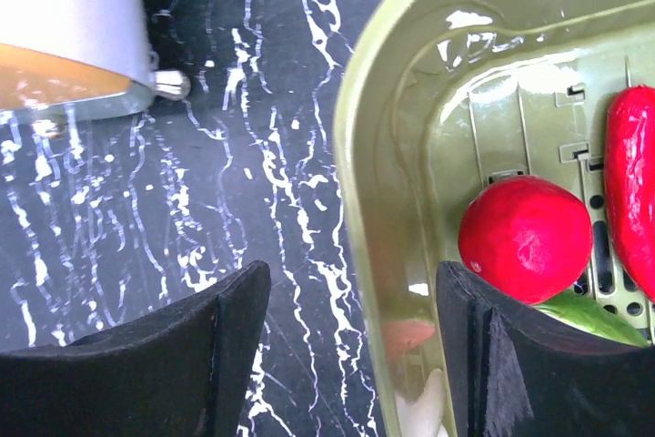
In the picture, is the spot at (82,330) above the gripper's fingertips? No.
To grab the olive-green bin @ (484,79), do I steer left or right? Right.
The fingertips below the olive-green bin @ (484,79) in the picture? Yes.
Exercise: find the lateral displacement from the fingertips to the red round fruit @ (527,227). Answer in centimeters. Right: 9.0 cm.
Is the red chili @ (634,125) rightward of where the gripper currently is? Yes.
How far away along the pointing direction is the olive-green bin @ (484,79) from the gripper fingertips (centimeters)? 15.4 cm.
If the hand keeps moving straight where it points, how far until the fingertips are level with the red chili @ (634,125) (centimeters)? 10.2 cm.
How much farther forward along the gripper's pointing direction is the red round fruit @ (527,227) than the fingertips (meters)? 0.047 m.
